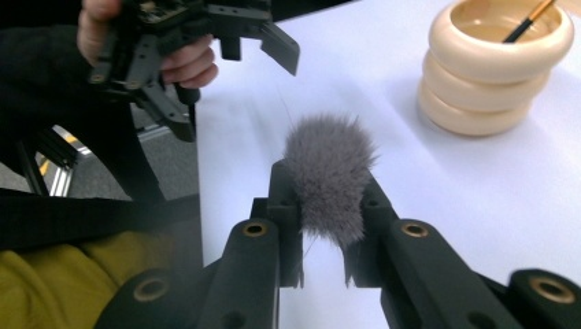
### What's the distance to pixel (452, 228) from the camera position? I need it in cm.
approx. 24.4 centimetres

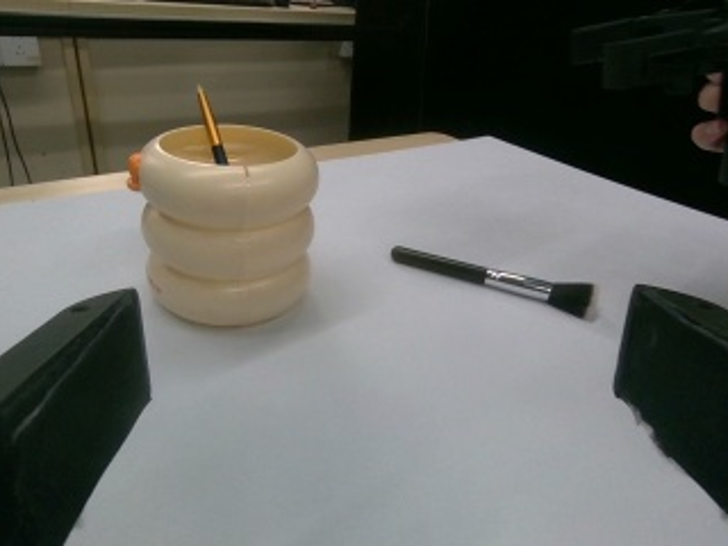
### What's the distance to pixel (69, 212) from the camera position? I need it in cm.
approx. 39.0 centimetres

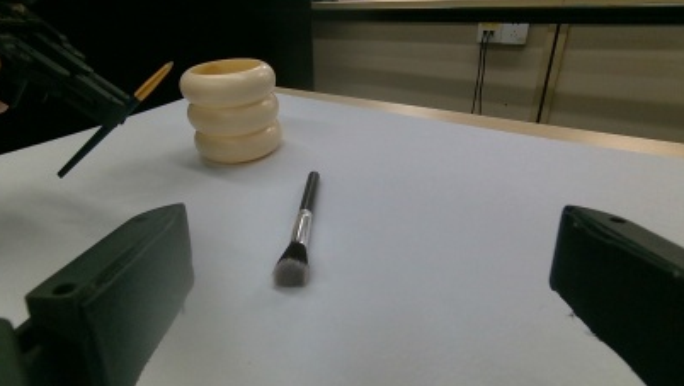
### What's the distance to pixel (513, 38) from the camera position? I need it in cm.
approx. 134.2 centimetres

